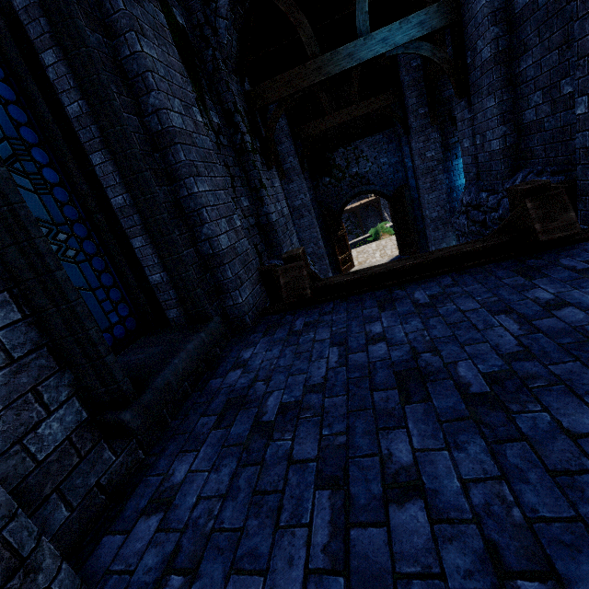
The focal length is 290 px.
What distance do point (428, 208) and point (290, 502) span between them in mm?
12221

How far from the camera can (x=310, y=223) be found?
12.6m

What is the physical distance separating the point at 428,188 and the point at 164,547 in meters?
12.7

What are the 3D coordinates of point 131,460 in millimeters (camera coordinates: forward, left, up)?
(2203, 1222, -1243)

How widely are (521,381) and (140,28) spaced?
482 centimetres

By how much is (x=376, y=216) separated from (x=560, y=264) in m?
38.5

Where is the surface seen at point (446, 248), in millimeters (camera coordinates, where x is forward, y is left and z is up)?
(3967, -2052, 614)

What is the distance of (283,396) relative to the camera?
2.50 metres

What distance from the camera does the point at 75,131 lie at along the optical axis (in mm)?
2611

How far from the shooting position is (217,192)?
4070mm

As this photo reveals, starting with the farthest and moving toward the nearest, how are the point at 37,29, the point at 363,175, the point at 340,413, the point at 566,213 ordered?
the point at 363,175
the point at 566,213
the point at 37,29
the point at 340,413

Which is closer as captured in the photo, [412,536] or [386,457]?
[412,536]

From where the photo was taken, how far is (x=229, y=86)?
5734 millimetres

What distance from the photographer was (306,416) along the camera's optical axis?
7.16ft

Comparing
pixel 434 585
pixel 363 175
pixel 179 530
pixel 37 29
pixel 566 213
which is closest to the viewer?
pixel 434 585

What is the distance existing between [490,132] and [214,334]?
6108 mm

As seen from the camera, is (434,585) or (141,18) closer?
(434,585)

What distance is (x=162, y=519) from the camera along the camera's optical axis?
1.76 metres

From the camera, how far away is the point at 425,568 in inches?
46.3

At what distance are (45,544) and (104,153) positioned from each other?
279 centimetres

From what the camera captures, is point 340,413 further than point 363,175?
No

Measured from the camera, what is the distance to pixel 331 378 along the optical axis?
8.25 feet

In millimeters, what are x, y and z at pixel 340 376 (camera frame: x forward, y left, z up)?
(2498, -394, -699)
